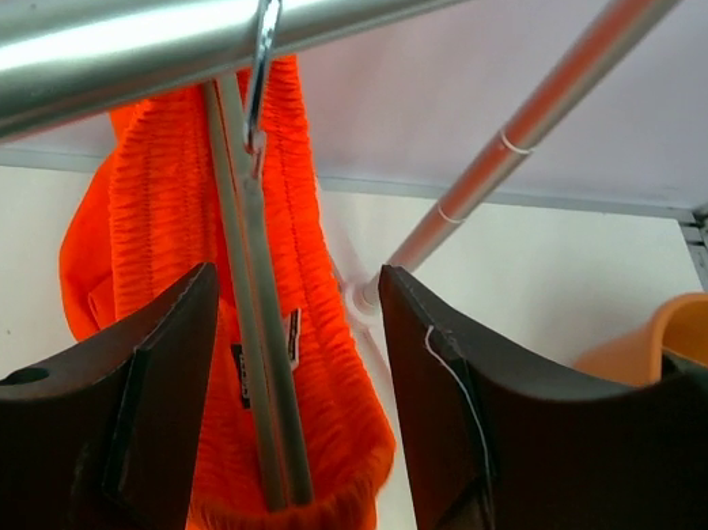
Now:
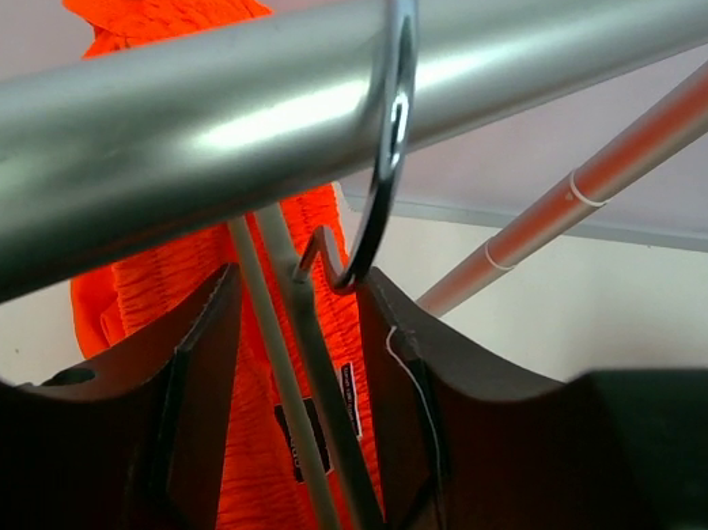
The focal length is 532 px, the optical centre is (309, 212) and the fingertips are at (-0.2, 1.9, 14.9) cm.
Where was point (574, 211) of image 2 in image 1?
[508, 159]
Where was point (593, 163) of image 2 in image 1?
[518, 115]
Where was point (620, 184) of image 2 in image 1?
[538, 130]
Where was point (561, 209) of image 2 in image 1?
[496, 159]
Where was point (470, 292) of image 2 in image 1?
[430, 249]
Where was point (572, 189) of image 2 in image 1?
[503, 140]
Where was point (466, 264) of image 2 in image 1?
[424, 223]
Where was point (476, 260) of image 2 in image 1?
[431, 217]
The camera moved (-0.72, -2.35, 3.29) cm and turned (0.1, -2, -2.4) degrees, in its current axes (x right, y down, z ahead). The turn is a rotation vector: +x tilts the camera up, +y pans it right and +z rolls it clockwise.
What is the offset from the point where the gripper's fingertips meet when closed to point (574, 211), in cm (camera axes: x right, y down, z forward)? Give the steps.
In image 1: (508, 159)
Lens distortion: small
Corrected for the turn = (508, 159) rotated by (-0.1, 2, 2.4) degrees = (531, 168)
Parallax in x = 531 − 574 = -43 px
Pixels from centre = 531 − 309 = 222 px
Depth = (focal length × move right − pixels from centre × move ahead) ÷ parallax = (532 × (-0.72) − 222 × 3.29) ÷ (-43) = (-383.04 − 730.38) ÷ (-43) = -1113.42 ÷ (-43) = 25.9 cm
Right of the camera ≈ 13.1 cm
Down from the camera ≈ -0.1 cm
Offset = (right, down, depth) − fingertips = (13.1, -0.1, 25.9) − (-0.2, 1.9, 14.9) = (13.3, -2.0, 11.0) cm
Between the fingers? no
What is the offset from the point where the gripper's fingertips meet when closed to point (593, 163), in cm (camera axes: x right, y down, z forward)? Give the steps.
In image 1: (518, 115)
Lens distortion: small
Corrected for the turn = (518, 115) rotated by (-0.1, 2, 2.4) degrees = (544, 124)
Parallax in x = 544 − 593 = -49 px
Pixels from centre = 544 − 309 = 235 px
Depth = (focal length × move right − pixels from centre × move ahead) ÷ parallax = (532 × (-0.72) − 235 × 3.29) ÷ (-49) = (-383.04 − 773.15) ÷ (-49) = -1156.19 ÷ (-49) = 23.6 cm
Right of the camera = (x − centre x) × depth ÷ focal length = (593 − 309) × 23.6 ÷ 532 = 12.6 cm
Down from the camera = (y − centre y) × depth ÷ focal length = (163 − 212) × 23.6 ÷ 532 = -2.2 cm
Offset = (right, down, depth) − fingertips = (12.6, -2.2, 23.6) − (-0.2, 1.9, 14.9) = (12.8, -4.1, 8.7) cm
Between the fingers? no
